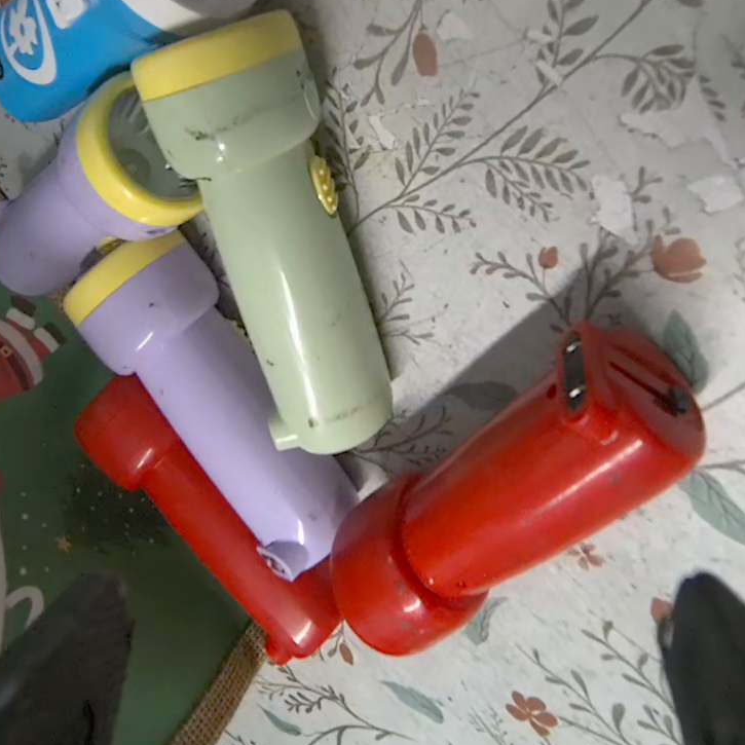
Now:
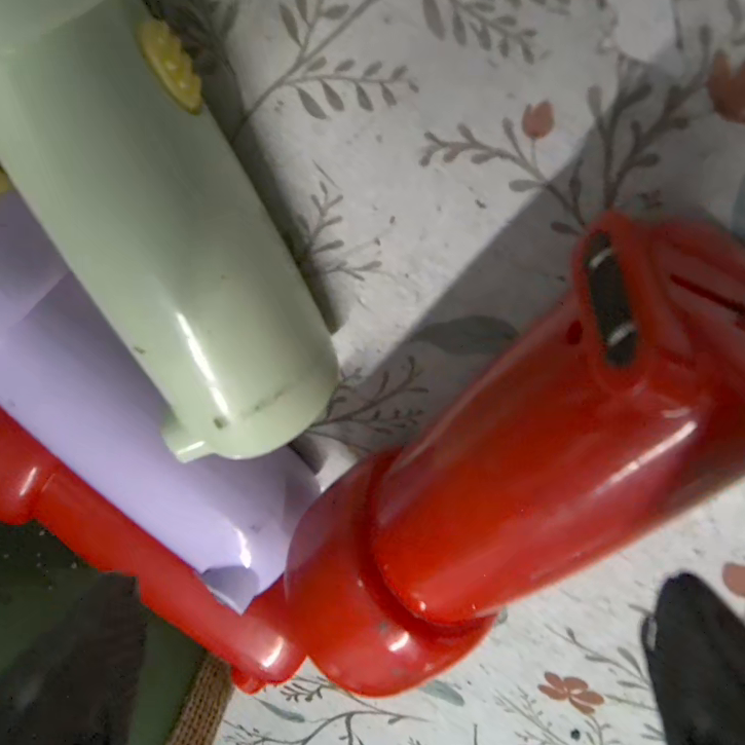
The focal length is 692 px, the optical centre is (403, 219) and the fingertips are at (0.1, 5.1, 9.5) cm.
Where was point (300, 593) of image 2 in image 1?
[341, 568]
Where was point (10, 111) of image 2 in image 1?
[229, 201]
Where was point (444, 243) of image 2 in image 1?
[478, 327]
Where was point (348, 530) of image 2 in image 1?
[383, 523]
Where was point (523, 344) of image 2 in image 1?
[520, 400]
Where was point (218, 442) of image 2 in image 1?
[306, 437]
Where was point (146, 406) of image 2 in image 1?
[253, 409]
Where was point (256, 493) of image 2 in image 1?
[317, 491]
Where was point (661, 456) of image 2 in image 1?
[594, 474]
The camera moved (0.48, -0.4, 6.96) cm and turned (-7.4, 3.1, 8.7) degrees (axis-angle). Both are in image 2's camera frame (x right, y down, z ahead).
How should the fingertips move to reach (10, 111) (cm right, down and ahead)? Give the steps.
In image 1: (229, 201)
Lens distortion: small
With the camera's turn undone = (229, 201) rotated by (7.4, -3.1, -8.7) degrees = (179, 140)
Disparity in x = 179 - 10 = 169 px
Pixels from centre = 179 - 403 = -224 px
Depth = (focal length * move right - pixels from centre * move ahead) / disparity = (692 * 0.48 - (-224) * 6.96) / 169 = (332.16 - (-1559.04)) / 169 = 1891.2 / 169 = 11.2 cm
Right of the camera ≈ -6.3 cm
Down from the camera ≈ -1.6 cm
Offset = (right, down, depth) - fingertips = (-6.3, -1.6, 11.2) - (0.1, 5.1, 9.5) = (-6.4, -6.7, 1.7) cm
Between the fingers? no
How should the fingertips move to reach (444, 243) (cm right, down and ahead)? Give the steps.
In image 1: (478, 327)
Lens distortion: small, but non-square pixels can throw off triangulation
Depth ≈ 13.9 cm
Right of the camera = (x - centre x) * depth / focal length = (444 - 403) * 13.9 / 692 = 0.8 cm
Down from the camera = (y - centre y) * depth / focal length = (243 - 219) * 13.9 / 692 = 0.5 cm
Offset = (right, down, depth) - fingertips = (0.8, 0.5, 13.9) - (0.1, 5.1, 9.5) = (0.7, -4.6, 4.4) cm
Between the fingers? no
